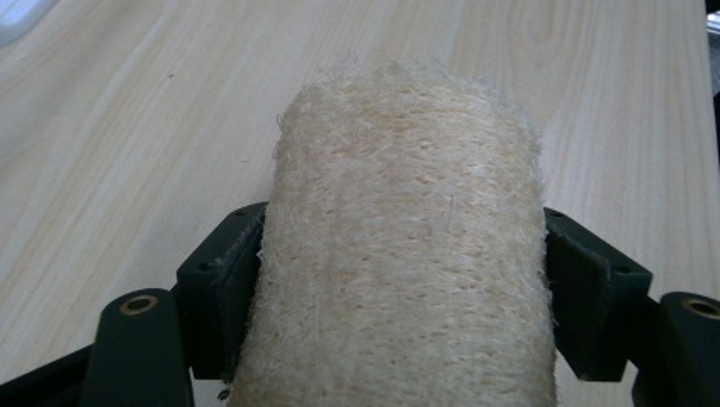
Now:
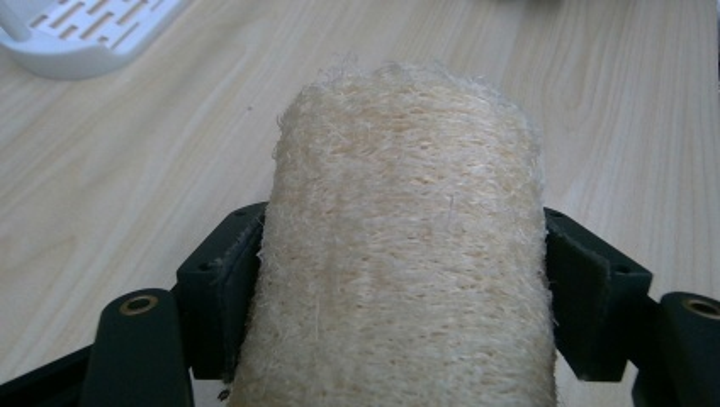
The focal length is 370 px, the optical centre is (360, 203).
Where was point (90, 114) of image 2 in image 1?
out of view
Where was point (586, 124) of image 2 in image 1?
[559, 57]
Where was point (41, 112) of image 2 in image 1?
out of view
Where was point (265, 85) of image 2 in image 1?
[188, 48]
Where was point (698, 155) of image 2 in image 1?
[686, 79]
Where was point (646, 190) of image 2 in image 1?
[629, 125]
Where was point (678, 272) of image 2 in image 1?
[669, 212]
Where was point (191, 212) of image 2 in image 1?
[108, 202]
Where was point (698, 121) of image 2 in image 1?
[684, 41]
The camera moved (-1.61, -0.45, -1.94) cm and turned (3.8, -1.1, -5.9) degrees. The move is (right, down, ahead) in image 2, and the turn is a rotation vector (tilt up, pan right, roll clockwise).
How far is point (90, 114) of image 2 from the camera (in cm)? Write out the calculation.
Match in image 1: out of view, so can't triangulate
Depth by eye ≈ 16.4 cm
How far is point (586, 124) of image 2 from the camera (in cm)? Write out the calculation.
Match in image 1: (559, 57)
Lens distortion: small
Without the rotation = (559, 57) rotated by (-3.8, 1.1, 5.9) degrees = (576, 104)
Disparity in y = 104 − 124 = -20 px
Pixels from centre = 104 − 203 = -99 px
Depth = (focal length × move down − pixels from centre × move ahead) / disparity = (370 × (-0.45) − (-99) × (-1.94)) / (-20) = (-166.5 − 192.06) / (-20) = -358.56 / (-20) = 17.9 cm
